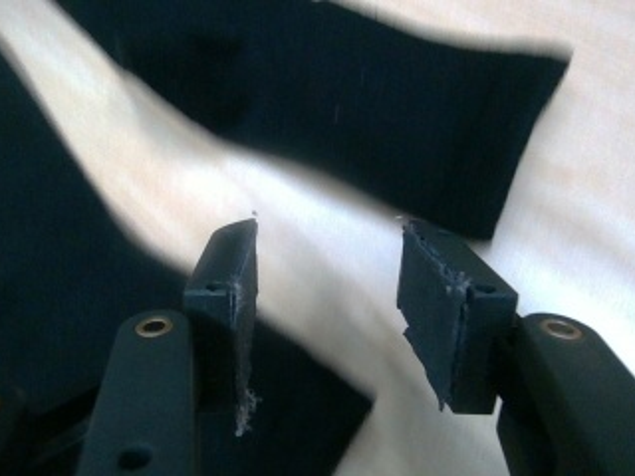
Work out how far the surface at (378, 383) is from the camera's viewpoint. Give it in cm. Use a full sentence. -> The range from the camera to the surface at (378, 383) is 12.6 centimetres.
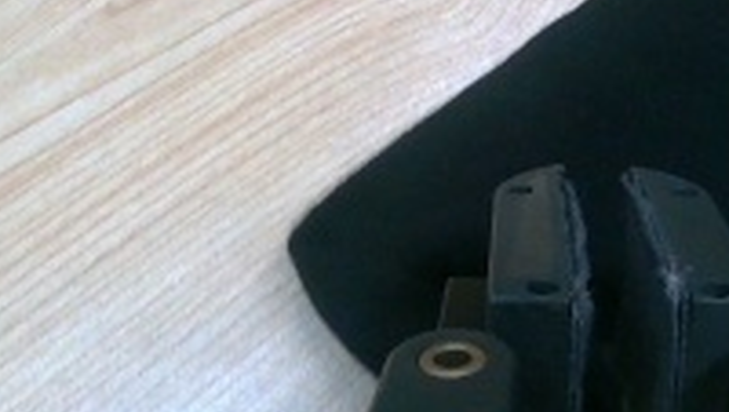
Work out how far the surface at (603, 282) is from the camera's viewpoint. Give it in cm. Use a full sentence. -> The range from the camera to the surface at (603, 282) is 10.8 centimetres.
